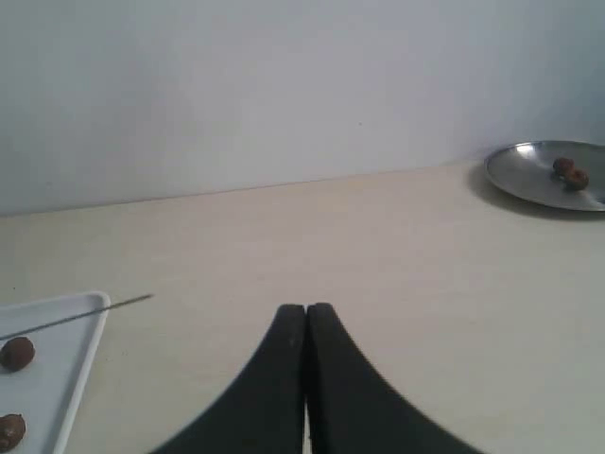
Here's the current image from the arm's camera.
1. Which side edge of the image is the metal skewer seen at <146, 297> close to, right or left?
left
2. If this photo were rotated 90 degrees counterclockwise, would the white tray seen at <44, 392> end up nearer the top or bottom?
bottom
